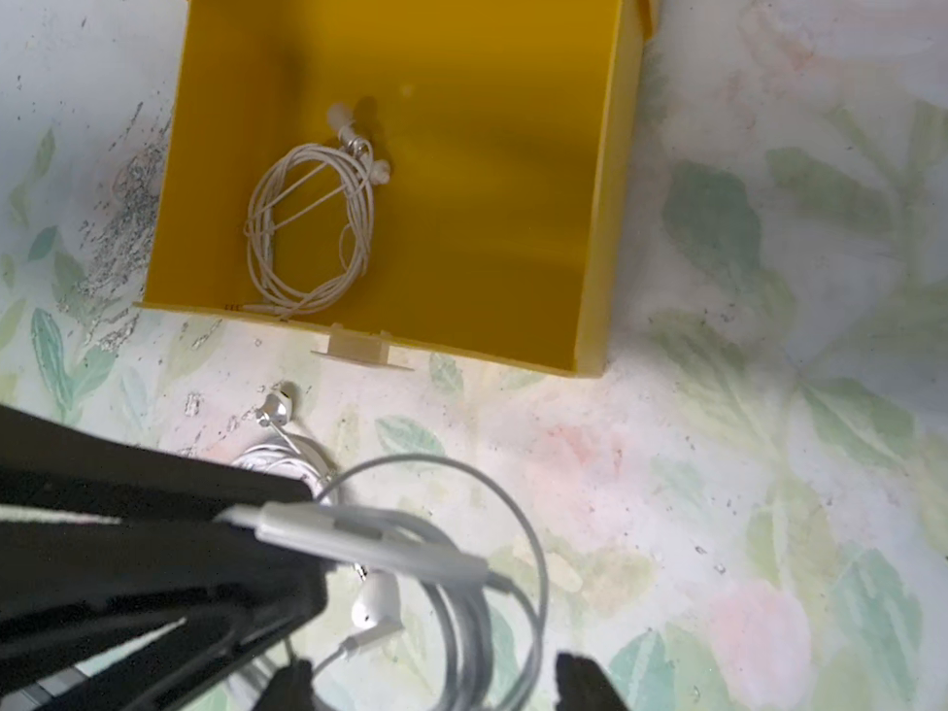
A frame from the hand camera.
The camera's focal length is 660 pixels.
For the jaws to reach the yellow drawer at pixel (486, 62), they need to travel 1.1 inches right, 2.0 inches up and 9.5 inches forward.
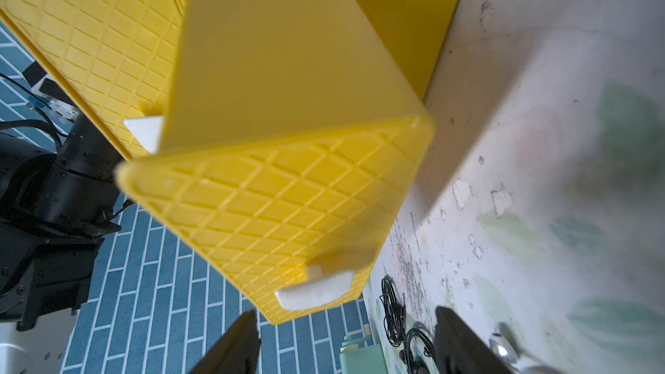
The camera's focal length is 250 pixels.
For the jaws to reach the small pale green box at pixel (363, 367), they need to travel 1.6 inches right, 15.6 inches down and 7.8 inches forward.
